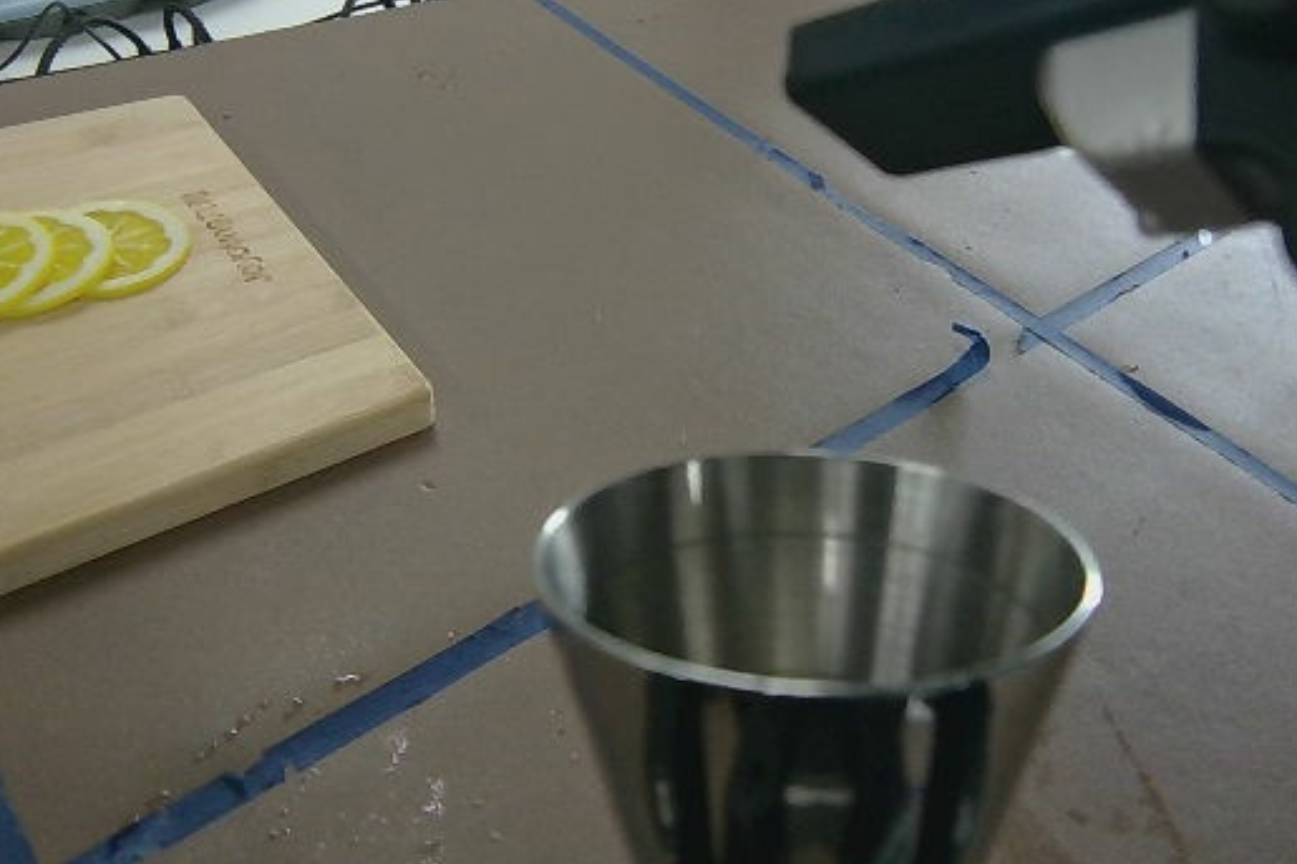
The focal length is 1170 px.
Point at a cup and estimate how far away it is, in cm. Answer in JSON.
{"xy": [814, 643], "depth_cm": 15.4}
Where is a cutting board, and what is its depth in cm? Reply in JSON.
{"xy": [79, 429], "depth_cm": 36.1}
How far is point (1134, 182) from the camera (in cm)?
9.4
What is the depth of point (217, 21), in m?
0.861
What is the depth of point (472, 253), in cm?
49.0
